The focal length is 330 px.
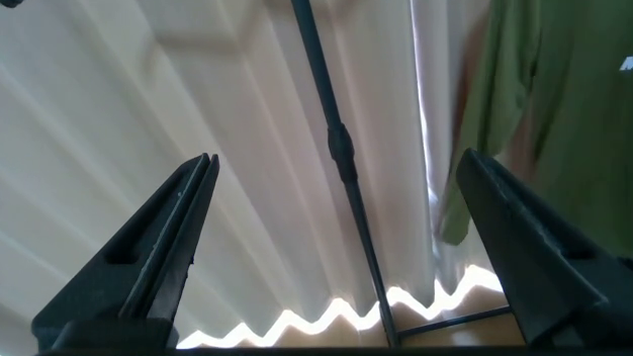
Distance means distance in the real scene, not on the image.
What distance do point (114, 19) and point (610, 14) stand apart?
26.32 inches

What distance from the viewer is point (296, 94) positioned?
0.582 metres

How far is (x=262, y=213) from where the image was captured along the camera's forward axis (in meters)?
0.772

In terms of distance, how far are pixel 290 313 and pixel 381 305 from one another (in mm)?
513

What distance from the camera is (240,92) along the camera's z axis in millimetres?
606

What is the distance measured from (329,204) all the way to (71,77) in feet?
1.812

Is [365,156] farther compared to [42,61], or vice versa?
[365,156]

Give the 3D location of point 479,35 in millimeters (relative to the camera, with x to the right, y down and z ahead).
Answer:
(283, -247, 575)

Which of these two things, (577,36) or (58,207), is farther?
(58,207)

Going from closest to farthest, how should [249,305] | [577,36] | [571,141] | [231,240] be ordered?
[577,36], [571,141], [231,240], [249,305]

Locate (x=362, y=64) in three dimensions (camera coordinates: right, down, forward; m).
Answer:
(0.083, -0.206, 0.602)

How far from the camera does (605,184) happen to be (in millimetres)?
534

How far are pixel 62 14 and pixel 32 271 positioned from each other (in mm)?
734

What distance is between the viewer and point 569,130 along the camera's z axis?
1.729ft

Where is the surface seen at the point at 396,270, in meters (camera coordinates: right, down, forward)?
(0.253, 0.290, 1.049)

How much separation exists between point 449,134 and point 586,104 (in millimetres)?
233

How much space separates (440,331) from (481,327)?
0.122 m

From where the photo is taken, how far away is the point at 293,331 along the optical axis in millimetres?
1181

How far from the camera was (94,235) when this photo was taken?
0.805 metres

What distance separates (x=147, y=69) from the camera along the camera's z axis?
1.779ft

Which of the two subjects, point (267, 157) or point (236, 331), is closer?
point (267, 157)

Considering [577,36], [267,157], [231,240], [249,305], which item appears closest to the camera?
[577,36]

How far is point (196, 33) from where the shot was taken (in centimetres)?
52.3
